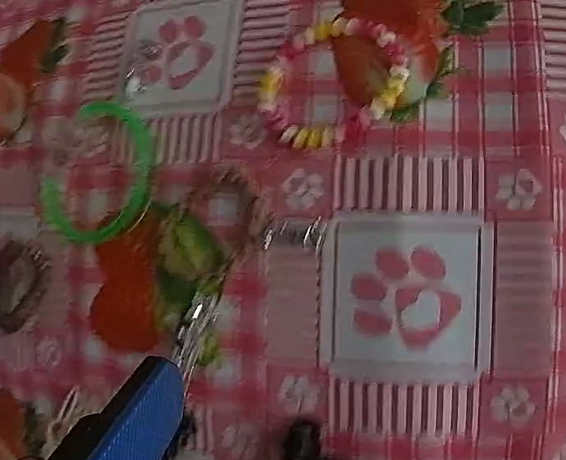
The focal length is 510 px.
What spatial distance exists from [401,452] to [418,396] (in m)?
0.03

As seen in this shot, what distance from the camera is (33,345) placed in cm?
28.4

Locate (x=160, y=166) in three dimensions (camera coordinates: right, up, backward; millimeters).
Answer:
(-65, 33, -261)

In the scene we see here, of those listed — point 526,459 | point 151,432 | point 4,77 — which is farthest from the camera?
point 4,77

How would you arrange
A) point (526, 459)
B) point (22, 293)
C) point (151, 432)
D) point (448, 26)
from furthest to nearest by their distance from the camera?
1. point (22, 293)
2. point (448, 26)
3. point (526, 459)
4. point (151, 432)

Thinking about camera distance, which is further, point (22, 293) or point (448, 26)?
point (22, 293)

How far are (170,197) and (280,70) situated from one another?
3.32 inches

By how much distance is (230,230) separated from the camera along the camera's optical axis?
0.24 m

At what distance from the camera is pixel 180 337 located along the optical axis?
9.77 inches

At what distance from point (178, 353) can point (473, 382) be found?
0.14 m

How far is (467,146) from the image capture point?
0.692ft

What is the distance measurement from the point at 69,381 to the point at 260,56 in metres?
0.21

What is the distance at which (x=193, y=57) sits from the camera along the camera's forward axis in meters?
0.26

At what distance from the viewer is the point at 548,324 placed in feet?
0.63

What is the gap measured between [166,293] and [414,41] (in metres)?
0.17

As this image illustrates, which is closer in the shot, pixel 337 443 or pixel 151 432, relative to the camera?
pixel 151 432

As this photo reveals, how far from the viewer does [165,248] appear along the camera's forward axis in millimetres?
256

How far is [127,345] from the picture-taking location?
0.26 m

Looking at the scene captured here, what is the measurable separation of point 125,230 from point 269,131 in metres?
0.09

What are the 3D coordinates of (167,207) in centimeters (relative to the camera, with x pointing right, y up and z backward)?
(-6.0, 1.1, -25.7)

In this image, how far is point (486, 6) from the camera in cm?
21.2

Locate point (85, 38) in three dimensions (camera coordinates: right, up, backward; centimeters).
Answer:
(-13.1, 11.8, -29.0)
